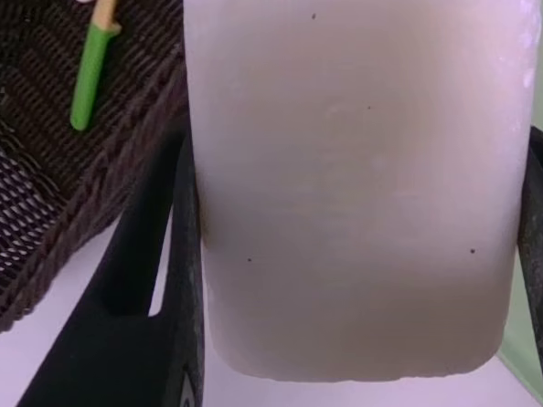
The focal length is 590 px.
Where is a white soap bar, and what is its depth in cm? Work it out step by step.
Position in the image: (362, 40)
Opposite edges: (196, 161), (524, 161)
Size in pixels = 524 - 196 = 328 px
Actual size: about 6.3 cm
Distance = focal length * actual size / size in pixels = 590 * 6.3 / 328 = 11.3 cm
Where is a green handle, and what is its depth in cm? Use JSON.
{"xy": [98, 38], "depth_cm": 34.3}
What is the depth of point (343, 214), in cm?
11.4
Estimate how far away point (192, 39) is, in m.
0.109
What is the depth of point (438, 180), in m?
0.110
